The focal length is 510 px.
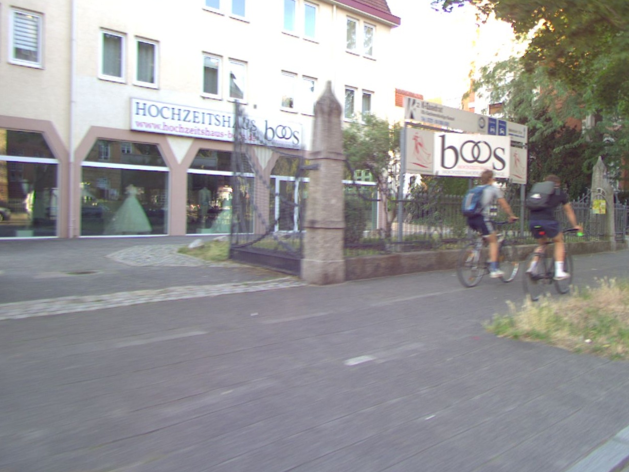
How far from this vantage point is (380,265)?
29.3 feet

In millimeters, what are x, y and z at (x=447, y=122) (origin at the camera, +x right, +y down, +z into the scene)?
(3237, -2676, 12275)

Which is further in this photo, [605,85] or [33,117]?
[33,117]

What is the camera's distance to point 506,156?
12303 mm

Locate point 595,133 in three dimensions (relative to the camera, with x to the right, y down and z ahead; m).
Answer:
(13.62, -4.80, 24.16)

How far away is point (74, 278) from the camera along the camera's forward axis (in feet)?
25.0

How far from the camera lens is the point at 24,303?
583cm

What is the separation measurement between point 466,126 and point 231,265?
717 cm

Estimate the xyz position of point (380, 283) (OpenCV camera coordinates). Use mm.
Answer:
(1036, 711, 8021)

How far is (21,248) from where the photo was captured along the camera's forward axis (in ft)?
39.5

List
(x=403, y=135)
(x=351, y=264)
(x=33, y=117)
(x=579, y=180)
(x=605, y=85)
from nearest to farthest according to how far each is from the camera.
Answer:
(x=351, y=264) < (x=403, y=135) < (x=605, y=85) < (x=33, y=117) < (x=579, y=180)

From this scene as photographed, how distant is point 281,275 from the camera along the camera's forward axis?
8.34 meters

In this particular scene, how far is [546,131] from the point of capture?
26146 mm

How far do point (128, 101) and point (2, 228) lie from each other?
5.24m

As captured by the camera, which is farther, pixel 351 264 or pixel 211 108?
pixel 211 108

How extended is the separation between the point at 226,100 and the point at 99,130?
477 centimetres

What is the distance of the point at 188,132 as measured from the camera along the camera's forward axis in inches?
705

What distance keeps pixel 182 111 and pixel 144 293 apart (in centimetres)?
1249

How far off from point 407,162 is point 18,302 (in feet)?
26.4

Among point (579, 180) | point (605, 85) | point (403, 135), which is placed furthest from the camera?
point (579, 180)

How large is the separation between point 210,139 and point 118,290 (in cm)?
1261

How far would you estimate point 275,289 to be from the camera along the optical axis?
23.8 feet

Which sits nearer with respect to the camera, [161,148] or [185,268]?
[185,268]
